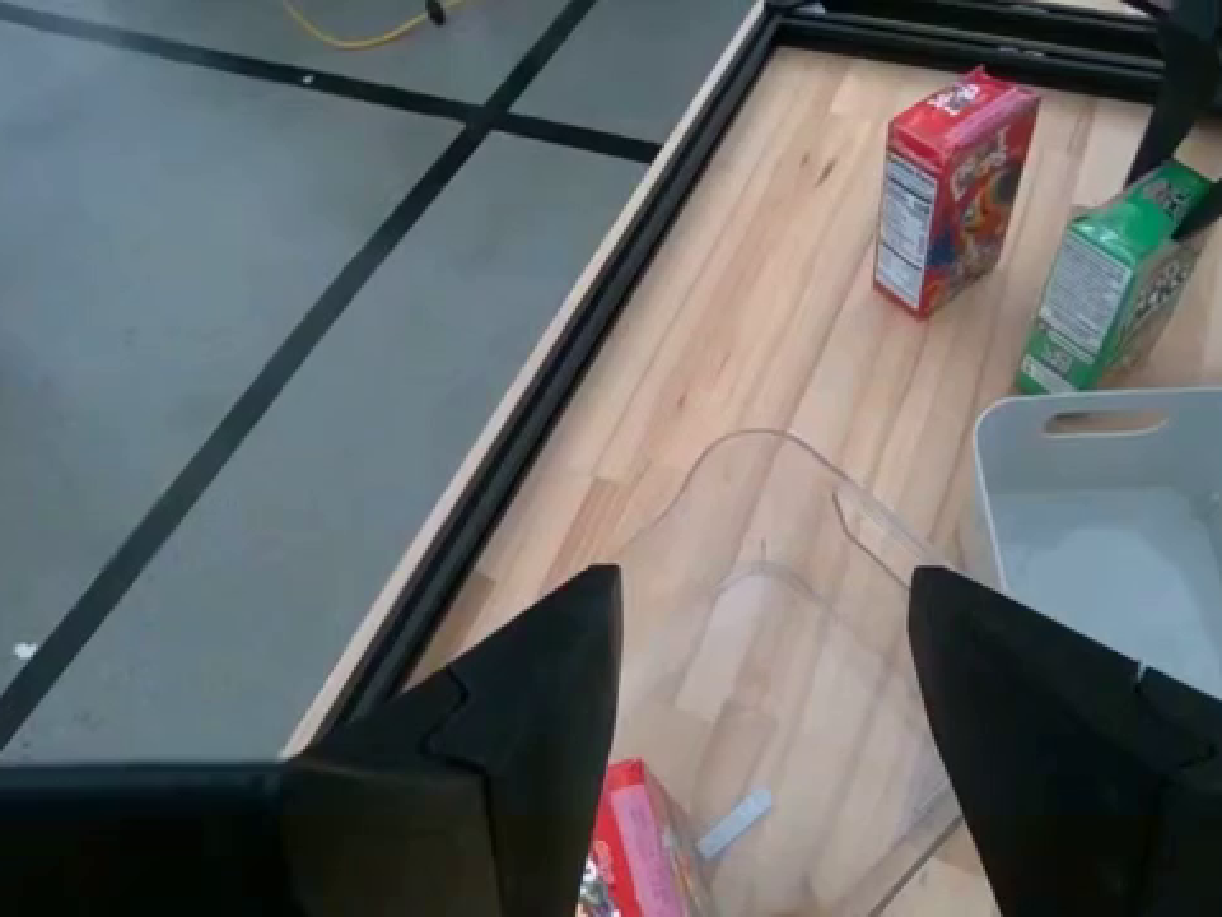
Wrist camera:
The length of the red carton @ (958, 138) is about 13.2 centimeters.
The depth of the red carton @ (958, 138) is 41.4 centimeters.
